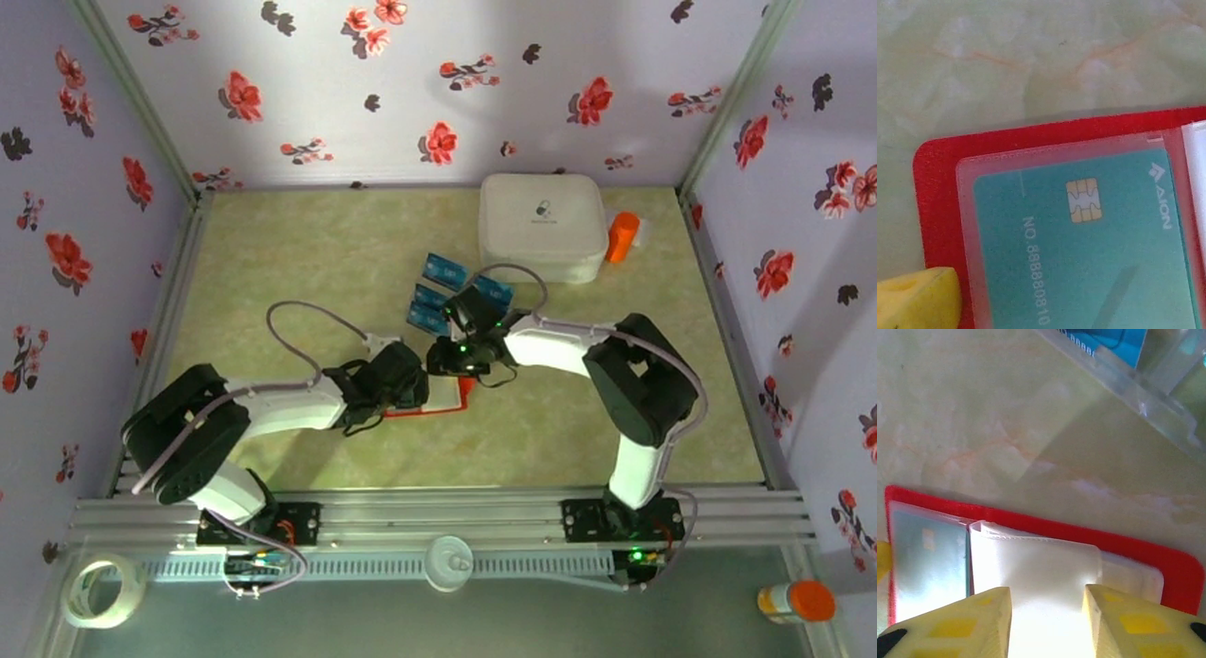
> What horizontal-and-vertical displacement aligns the gripper with the teal credit card near (1090, 271)? Report lengths in centimeters. Number only. Count right and down as positive.
(-0.1, 0.4)
> How far into the scene is the teal credit card near (1090, 271), counting from the camera? Report lengths in centimeters. Number only.
9.8
